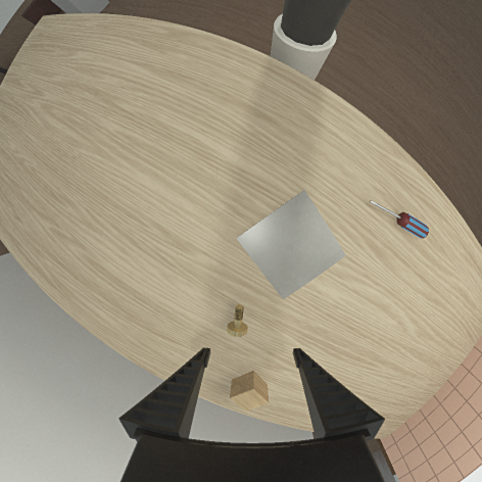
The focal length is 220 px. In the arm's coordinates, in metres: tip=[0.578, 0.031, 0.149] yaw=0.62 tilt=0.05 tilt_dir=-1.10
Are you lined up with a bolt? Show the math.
Bolt: at (237, 326)
Spot straight below the gripper: (252, 280)
Error right in the picture ≈ -0.021 m
Error up in the picture ≈ -0.060 m
Picture right, in the arm's axes = (cos(yaw), sin(yaw)) = (cos(0.62), sin(0.62)) = (0.814, 0.581)
Picture up, in the arm's axes = (-sin(yaw), cos(yaw)) = (-0.581, 0.814)
Move = error right × picture right + error up × picture up = -0.021 × (0.814, 0.581) + (-0.060) × (-0.581, 0.814) = (0.018, -0.061) m
New position = tip + move = (0.578, 0.031) + (0.018, -0.061) = (0.596, -0.030) m
Length of the move = √(0.018² + (-0.061)²) = 0.064 m
Lined up (within 0.02 m)? 0.064 ≥ 0.02, so no
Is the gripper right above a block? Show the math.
Block: at (249, 391)
Spot straight below the gripper: (252, 280)
Error right in the picture ≈ -0.005 m
Error up in the picture ≈ -0.167 m
Picture right, in the arm's axes = (cos(yaw), sin(yaw)) = (cos(0.62), sin(0.62)) = (0.814, 0.581)
Picture up, in the arm's axes = (-sin(yaw), cos(yaw)) = (-0.581, 0.814)
Move = error right × picture right + error up × picture up = -0.005 × (0.814, 0.581) + (-0.167) × (-0.581, 0.814) = (0.093, -0.139) m
New position = tip + move = (0.578, 0.031) + (0.093, -0.139) = (0.671, -0.108) m
Length of the move = √(0.093² + (-0.139)²) = 0.167 m
Lined up (within 0.02 m)? 0.167 ≥ 0.02, so no
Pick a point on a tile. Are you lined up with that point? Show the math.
Tile: at (292, 245)
Spot straight below the gripper: (252, 280)
Error right in the picture ≈ 0.050 m
Error up in the picture ≈ 0.048 m
Picture right, in the arm's axes = (cos(yaw), sin(yaw)) = (cos(0.62), sin(0.62)) = (0.814, 0.581)
Picture up, in the arm's axes = (-sin(yaw), cos(yaw)) = (-0.581, 0.814)
Move = error right × picture right + error up × picture up = 0.050 × (0.814, 0.581) + 0.048 × (-0.581, 0.814) = (0.013, 0.068) m
New position = tip + move = (0.578, 0.031) + (0.013, 0.068) = (0.591, 0.099) m
Length of the move = √(0.013² + 0.068²) = 0.069 m
Lined up (within 0.02 m)? 0.069 ≥ 0.02, so no
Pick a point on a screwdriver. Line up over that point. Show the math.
Screwdriver: at (407, 223)
Spot straight below the gripper: (252, 280)
Error right in the picture ≈ 0.211 m
Error up in the picture ≈ 0.084 m
Picture right, in the arm's axes = (cos(yaw), sin(yaw)) = (cos(0.62), sin(0.62)) = (0.814, 0.581)
Picture up, in the arm's axes = (-sin(yaw), cos(yaw)) = (-0.581, 0.814)
Move = error right × picture right + error up × picture up = 0.211 × (0.814, 0.581) + 0.084 × (-0.581, 0.814) = (0.123, 0.191) m
New position = tip + move = (0.578, 0.031) + (0.123, 0.191) = (0.701, 0.222) m
Length of the move = √(0.123² + 0.191²) = 0.227 m
Already lined up (within 0.02 m)? 0.227 ≥ 0.02, so no
